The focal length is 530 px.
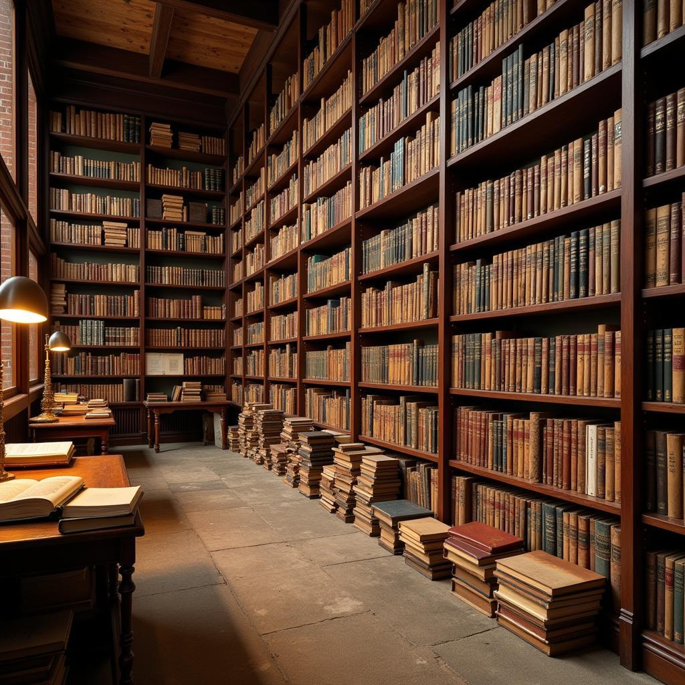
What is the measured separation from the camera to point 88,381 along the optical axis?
22.3ft

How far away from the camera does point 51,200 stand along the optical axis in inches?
256

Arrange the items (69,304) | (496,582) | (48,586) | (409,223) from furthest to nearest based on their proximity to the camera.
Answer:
(69,304), (409,223), (496,582), (48,586)

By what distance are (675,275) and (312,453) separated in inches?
112

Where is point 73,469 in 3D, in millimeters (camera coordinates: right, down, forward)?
(-1100, 519, 2150)

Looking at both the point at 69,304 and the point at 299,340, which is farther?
the point at 69,304

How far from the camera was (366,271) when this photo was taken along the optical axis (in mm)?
3826

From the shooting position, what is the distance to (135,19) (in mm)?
5762

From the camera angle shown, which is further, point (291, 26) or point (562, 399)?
point (291, 26)

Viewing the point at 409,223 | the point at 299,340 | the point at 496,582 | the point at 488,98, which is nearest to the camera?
the point at 496,582

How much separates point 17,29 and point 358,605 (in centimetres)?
518

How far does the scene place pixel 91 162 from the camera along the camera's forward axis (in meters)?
6.73

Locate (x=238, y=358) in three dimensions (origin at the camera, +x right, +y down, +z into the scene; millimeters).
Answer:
(-1432, 226, 7230)

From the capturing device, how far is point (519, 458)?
2.37m

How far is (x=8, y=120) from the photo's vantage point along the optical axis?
4332mm

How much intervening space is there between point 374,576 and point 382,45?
332 centimetres

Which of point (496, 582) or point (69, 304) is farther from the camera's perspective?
point (69, 304)

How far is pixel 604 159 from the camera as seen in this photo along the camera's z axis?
80.1 inches

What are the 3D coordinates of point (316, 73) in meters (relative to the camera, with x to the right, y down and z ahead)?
(-0.23, -2.31, 4.52)

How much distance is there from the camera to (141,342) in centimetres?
692

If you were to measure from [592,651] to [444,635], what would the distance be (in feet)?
1.72

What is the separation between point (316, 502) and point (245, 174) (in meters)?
4.50

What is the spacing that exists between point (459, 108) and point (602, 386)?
5.48 feet
